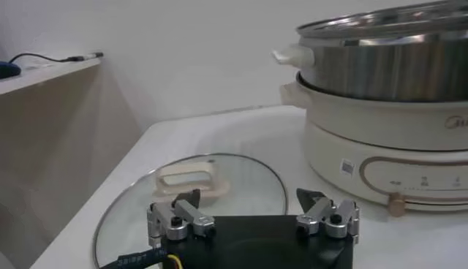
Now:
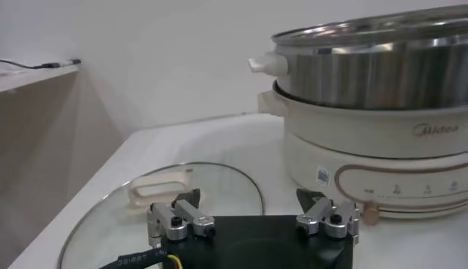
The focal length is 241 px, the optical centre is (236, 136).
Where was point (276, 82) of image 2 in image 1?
[299, 74]
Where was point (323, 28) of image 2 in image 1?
[348, 20]
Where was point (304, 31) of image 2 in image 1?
[329, 23]
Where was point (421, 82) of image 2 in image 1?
[457, 73]
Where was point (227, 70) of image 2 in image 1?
[246, 63]
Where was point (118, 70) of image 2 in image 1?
[138, 63]
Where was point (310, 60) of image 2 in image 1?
[339, 51]
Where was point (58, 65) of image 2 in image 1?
[83, 58]
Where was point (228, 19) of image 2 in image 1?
[248, 11]
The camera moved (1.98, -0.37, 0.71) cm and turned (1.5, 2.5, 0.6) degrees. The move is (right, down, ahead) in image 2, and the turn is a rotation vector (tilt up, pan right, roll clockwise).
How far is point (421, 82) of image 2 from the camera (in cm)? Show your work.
Match in image 1: (457, 73)
Lens distortion: small
Without the rotation = (457, 73) rotated by (-1.5, -2.5, -0.6) degrees = (436, 80)
Shift in x = 436 - 421 = 15 px
Pixels from centre = 436 - 236 = 200 px
Depth = (focal length * move right - pixels from centre * move ahead) / shift = (241 * 1.98 - 200 * 0.71) / 15 = (477.18 - 142) / 15 = 335.18 / 15 = 22.3 cm
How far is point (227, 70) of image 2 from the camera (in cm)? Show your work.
Match in image 1: (246, 63)
Lens distortion: small
Without the rotation = (246, 63) rotated by (-1.5, -2.5, -0.6) degrees = (235, 70)
Shift in x = 235 - 227 = 8 px, too small to triangulate
Depth by eye ≈ 64.1 cm
